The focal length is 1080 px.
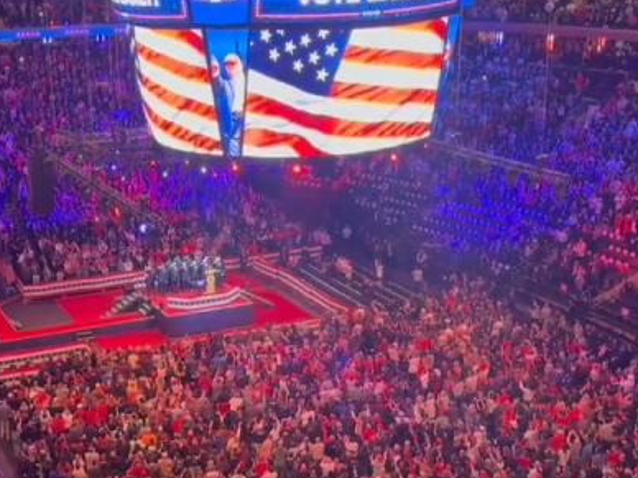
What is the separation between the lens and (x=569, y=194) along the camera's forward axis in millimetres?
30118

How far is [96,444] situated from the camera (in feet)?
57.6

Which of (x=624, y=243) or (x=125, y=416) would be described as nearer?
(x=125, y=416)

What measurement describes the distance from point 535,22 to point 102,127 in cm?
1538

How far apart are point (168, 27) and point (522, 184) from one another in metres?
13.6

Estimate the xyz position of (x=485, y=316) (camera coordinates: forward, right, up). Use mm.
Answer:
(23568, 3520, -1651)

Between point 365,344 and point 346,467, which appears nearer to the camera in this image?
point 346,467

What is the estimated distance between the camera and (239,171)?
35.4 m

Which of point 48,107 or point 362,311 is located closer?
point 362,311

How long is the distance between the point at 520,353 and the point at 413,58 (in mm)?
6165

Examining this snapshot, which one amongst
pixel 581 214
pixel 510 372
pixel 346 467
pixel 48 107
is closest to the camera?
pixel 346 467

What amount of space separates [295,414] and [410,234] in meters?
14.2

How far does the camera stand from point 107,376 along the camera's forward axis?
20.7 m

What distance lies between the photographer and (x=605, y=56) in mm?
35885

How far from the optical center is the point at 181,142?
2308 cm

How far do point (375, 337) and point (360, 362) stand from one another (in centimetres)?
215

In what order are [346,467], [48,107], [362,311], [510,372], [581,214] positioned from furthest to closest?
[48,107] → [581,214] → [362,311] → [510,372] → [346,467]

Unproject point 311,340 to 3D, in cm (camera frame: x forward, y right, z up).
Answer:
(2319, -17, -218)

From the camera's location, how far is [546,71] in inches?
1322

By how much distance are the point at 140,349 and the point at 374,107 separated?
7.40 meters

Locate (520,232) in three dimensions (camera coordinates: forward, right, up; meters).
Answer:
(30.15, 5.41, 0.17)

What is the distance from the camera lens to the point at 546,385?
64.2 ft

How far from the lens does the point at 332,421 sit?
58.7 ft
